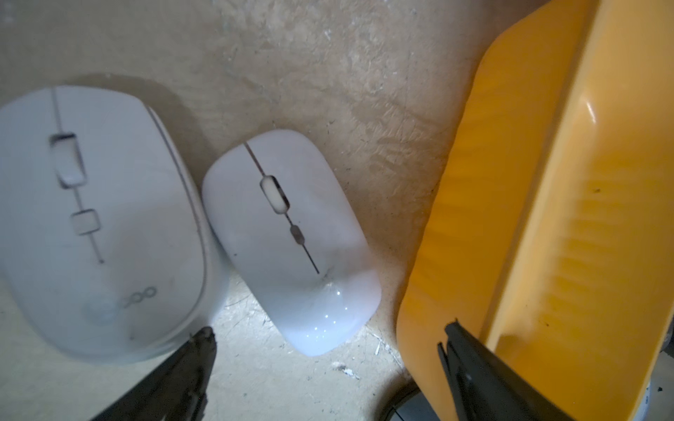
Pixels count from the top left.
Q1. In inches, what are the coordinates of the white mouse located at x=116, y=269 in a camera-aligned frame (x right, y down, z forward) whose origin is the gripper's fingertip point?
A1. (-2.8, -1.2, -0.7)

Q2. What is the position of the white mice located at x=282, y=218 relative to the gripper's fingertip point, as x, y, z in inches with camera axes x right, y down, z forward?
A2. (-0.9, -1.8, 0.0)

